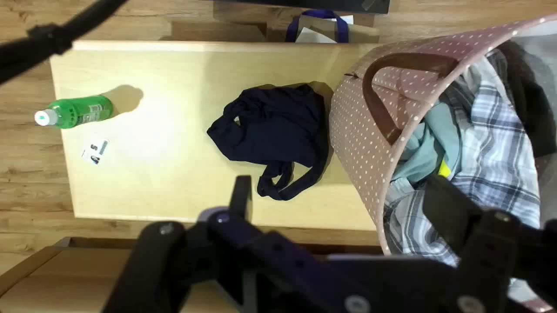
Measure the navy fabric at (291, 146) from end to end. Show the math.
Actual span ~ 29.6 cm
Edge pixels: (242, 91), (319, 177)
Span in pixels = sqrt((319 - 242)**2 + (177 - 91)**2) = 115 px
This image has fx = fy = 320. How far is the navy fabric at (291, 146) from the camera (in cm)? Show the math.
Depth = focal length * actual span / span in pixels = 320 * 29.6 / 115 = 82.4 cm
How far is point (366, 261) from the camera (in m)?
0.098
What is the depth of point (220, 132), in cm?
82.9
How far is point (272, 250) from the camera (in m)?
0.091
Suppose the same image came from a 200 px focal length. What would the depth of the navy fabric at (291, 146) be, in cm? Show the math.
Depth = focal length * actual span / span in pixels = 200 * 29.6 / 115 = 51.5 cm
